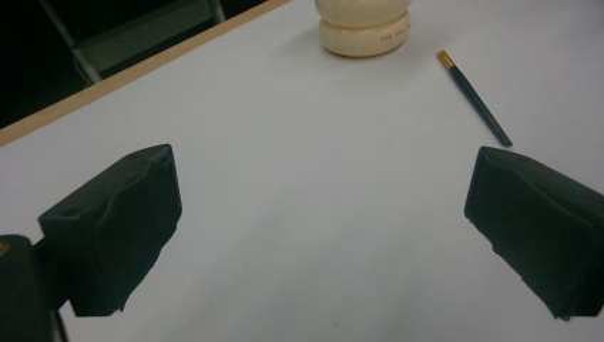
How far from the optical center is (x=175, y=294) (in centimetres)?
17.8

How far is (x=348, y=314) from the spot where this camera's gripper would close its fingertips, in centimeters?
9.4

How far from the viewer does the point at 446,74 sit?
29.6 cm

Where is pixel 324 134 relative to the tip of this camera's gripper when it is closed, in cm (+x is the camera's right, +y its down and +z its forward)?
(1.4, -2.6, 15.1)

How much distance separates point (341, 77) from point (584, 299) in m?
0.29

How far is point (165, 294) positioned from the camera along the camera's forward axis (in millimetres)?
179

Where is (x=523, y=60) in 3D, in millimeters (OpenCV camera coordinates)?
(212, -106, 294)

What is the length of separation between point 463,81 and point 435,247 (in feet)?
0.57

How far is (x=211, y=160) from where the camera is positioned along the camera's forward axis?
257 millimetres

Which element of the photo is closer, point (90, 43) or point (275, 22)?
point (275, 22)

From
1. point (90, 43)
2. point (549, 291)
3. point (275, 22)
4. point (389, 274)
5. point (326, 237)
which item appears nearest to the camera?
point (549, 291)

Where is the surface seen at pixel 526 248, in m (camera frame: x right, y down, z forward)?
(0.052, 0.018, 0.071)

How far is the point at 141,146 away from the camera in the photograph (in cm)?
28.6

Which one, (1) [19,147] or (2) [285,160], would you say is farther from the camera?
(1) [19,147]

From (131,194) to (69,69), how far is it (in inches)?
67.64

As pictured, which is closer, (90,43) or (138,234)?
(138,234)

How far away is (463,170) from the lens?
8.31 inches

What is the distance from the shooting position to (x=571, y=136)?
21.9cm

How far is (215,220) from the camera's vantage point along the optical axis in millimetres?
212

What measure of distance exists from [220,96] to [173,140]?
0.246 ft

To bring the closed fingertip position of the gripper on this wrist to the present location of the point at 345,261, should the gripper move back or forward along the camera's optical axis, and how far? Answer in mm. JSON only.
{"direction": "forward", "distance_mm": 70}

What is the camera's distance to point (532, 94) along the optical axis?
25.7cm

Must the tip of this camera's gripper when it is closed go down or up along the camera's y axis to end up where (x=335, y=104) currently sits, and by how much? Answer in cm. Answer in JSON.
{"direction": "up", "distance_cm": 5.7}

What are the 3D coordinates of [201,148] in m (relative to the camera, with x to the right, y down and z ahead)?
(-0.088, -0.020, 0.269)

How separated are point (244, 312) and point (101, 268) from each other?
0.390ft

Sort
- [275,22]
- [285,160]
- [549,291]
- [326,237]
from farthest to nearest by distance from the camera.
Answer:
1. [275,22]
2. [285,160]
3. [326,237]
4. [549,291]

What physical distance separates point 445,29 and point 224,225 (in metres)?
0.34
